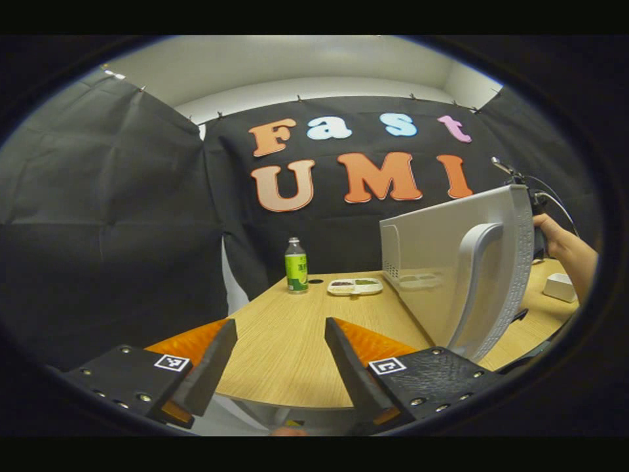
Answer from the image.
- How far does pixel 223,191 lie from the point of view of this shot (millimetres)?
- About 1051 millimeters
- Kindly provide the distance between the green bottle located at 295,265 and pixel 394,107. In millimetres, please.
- About 1086 millimeters
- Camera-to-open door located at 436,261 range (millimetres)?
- About 275 millimeters
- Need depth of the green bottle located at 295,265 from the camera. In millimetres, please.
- About 606 millimeters
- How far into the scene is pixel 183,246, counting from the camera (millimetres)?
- About 771 millimeters
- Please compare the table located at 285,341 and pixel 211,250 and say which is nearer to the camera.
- The table located at 285,341
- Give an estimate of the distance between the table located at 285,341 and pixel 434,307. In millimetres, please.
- About 250 millimeters
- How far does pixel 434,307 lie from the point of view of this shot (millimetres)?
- About 267 millimeters
